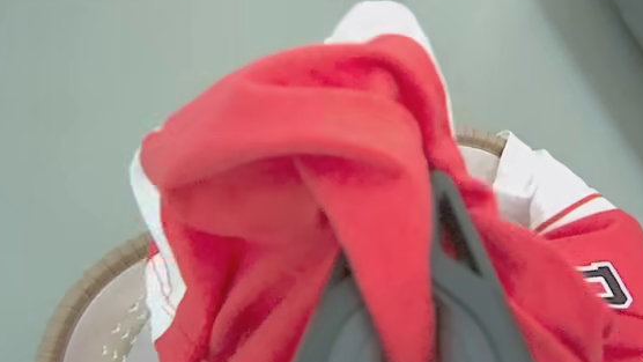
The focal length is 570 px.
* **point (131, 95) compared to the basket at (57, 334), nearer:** the basket at (57, 334)
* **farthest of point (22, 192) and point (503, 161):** point (22, 192)
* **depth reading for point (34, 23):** 52.1 centimeters
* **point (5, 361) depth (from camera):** 41.8 centimeters
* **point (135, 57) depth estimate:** 51.8 centimeters
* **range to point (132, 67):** 51.3 centimeters
